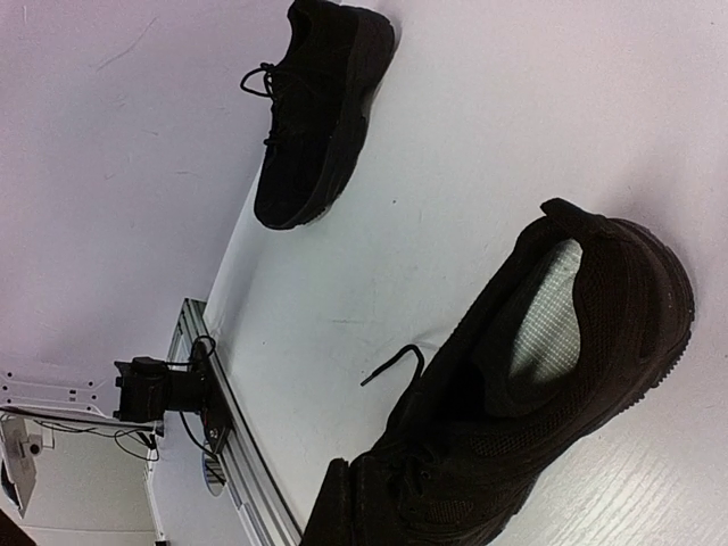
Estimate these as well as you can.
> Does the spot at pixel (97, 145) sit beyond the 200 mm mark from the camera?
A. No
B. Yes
B.
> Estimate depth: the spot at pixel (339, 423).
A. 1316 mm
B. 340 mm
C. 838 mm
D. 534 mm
B.
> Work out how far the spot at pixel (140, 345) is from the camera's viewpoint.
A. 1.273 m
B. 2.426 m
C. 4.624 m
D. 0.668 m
D.
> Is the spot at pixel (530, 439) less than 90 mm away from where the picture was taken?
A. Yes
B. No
B.
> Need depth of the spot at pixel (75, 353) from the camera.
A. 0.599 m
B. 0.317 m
A.
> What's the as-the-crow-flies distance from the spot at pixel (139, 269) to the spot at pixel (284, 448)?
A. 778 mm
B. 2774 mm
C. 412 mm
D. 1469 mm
C.
